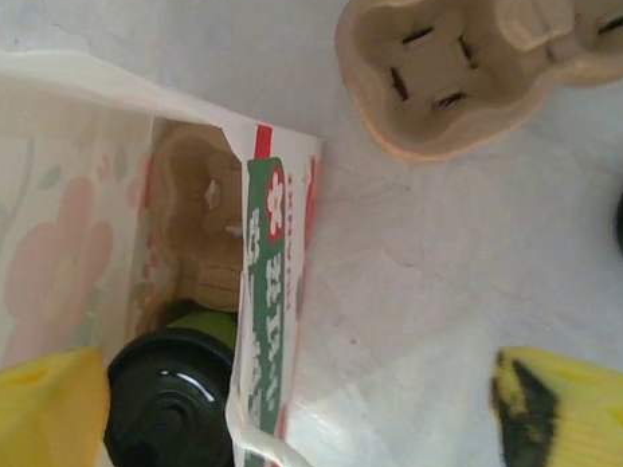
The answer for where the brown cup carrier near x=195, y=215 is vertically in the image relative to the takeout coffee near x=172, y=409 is up.
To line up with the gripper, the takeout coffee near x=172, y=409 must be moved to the right in this image.
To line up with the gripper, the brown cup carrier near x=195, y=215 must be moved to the right in this image.
